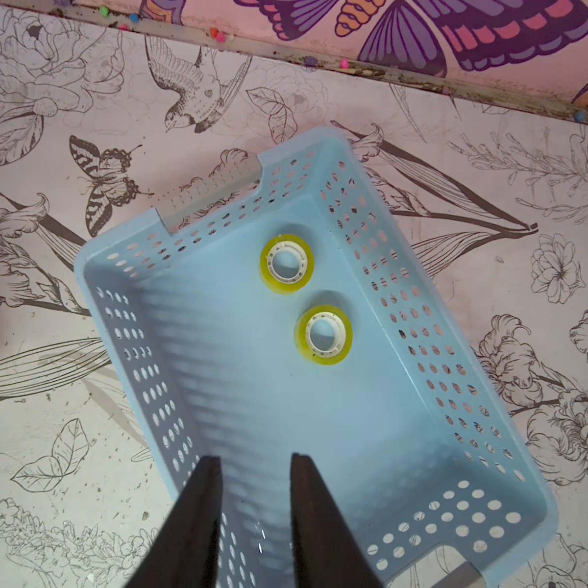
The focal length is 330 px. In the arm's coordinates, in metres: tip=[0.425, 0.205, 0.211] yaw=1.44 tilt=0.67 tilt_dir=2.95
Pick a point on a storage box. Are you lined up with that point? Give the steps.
Storage box: at (251, 407)
Where the gripper would land if lowered vertically: (245, 401)
Error right in the picture ≈ 0.005 m
Error up in the picture ≈ -0.004 m
Picture right, in the arm's axes = (cos(yaw), sin(yaw)) = (cos(1.44), sin(1.44)) = (0.130, 0.991)
Picture up, in the arm's axes = (-sin(yaw), cos(yaw)) = (-0.991, 0.130)
Move = error right × picture right + error up × picture up = 0.005 × (0.130, 0.991) + (-0.004) × (-0.991, 0.130) = (0.005, 0.004) m
New position = tip + move = (0.425, 0.205) + (0.005, 0.004) = (0.430, 0.209) m
Length of the move = √(0.005² + 0.004²) = 0.006 m
Lined up (within 0.02 m)? 0.006 < 0.02, so yes
